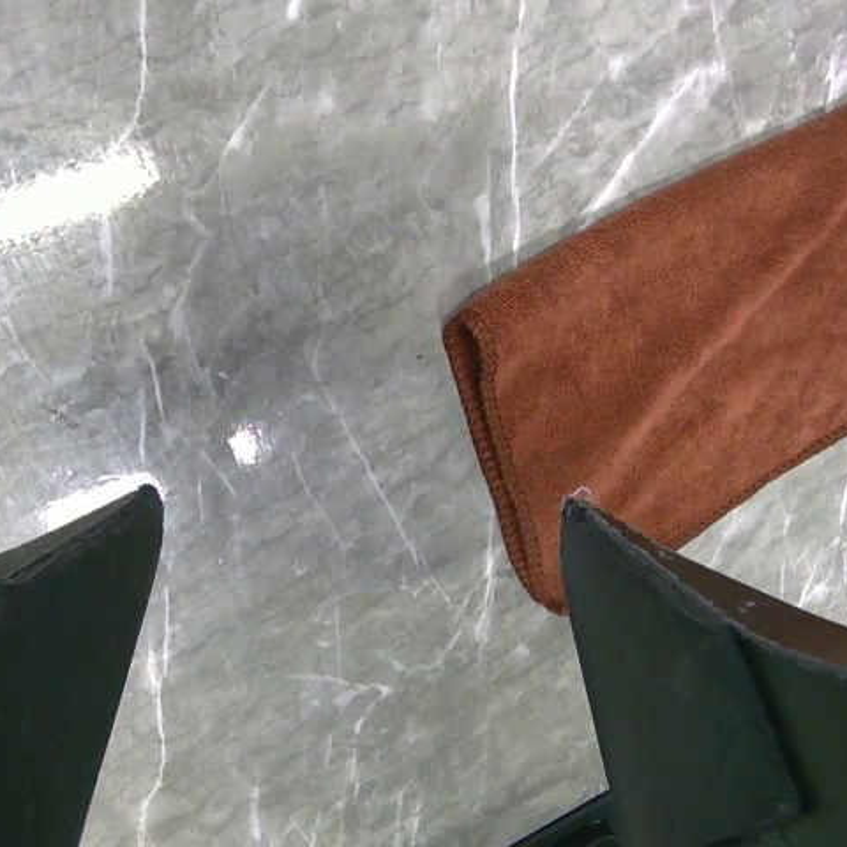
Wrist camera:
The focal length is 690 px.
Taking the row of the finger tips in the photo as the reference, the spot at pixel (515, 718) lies below it.
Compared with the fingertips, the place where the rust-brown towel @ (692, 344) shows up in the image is higher.
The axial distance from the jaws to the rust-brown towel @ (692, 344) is 13 centimeters.
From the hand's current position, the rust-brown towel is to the right.
